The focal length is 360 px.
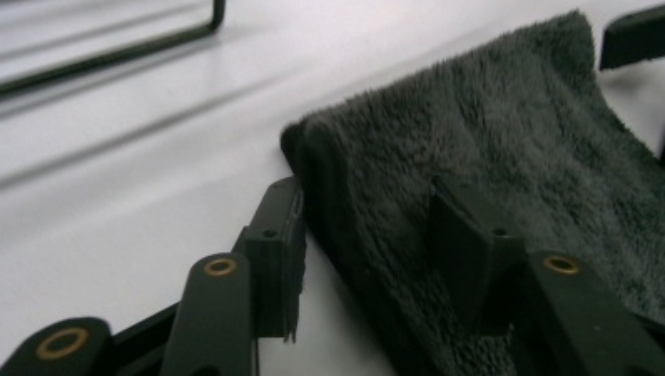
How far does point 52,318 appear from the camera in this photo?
0.091m

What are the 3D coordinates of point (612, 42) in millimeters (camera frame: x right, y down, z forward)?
(130, -67, 166)

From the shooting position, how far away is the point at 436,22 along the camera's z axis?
17.3cm

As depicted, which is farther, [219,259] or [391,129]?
[391,129]

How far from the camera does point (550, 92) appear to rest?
0.137 meters

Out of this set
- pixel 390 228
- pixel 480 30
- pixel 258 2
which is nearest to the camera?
pixel 390 228

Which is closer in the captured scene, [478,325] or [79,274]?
[478,325]

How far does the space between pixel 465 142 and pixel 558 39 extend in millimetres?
73

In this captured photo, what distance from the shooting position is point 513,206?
110 millimetres

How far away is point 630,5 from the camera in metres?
0.232

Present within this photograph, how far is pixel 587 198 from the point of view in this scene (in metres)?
0.123

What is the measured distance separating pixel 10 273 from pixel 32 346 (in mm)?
57

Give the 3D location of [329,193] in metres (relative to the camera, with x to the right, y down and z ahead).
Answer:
(-0.001, 0.001, 0.093)

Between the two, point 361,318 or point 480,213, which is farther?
point 361,318

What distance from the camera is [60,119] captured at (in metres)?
0.108

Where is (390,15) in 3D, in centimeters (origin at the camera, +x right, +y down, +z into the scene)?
(2.6, -7.9, 16.5)

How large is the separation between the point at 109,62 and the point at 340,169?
0.088 m

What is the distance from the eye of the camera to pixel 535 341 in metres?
0.062

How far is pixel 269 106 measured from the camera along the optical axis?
13.0cm

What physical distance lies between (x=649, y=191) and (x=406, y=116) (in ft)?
0.388

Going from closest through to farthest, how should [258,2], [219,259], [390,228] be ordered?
1. [219,259]
2. [390,228]
3. [258,2]

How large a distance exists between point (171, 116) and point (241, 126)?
0.074 feet

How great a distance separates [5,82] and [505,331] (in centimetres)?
14.9
